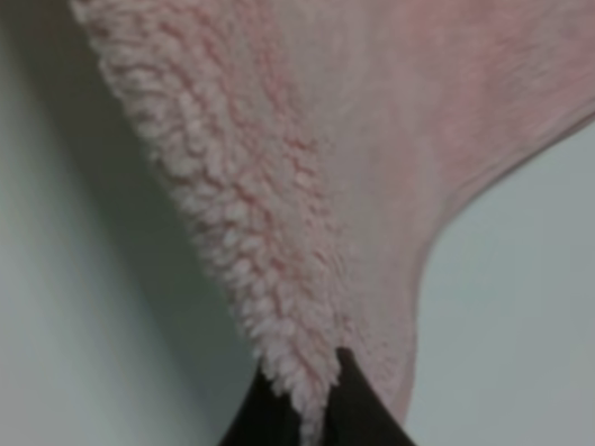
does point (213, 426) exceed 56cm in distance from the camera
No.

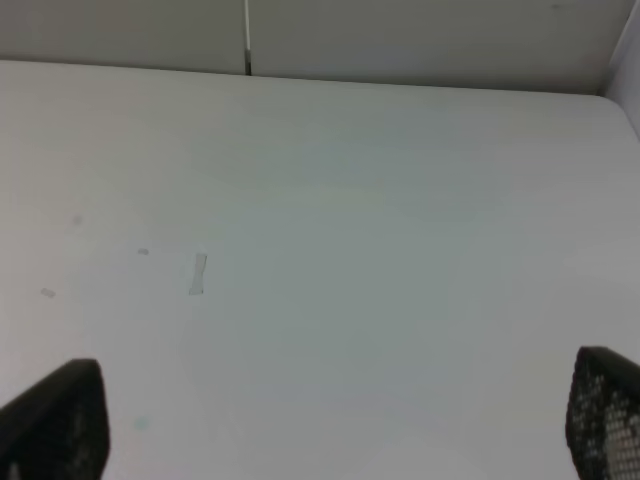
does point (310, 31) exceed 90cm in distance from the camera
No.

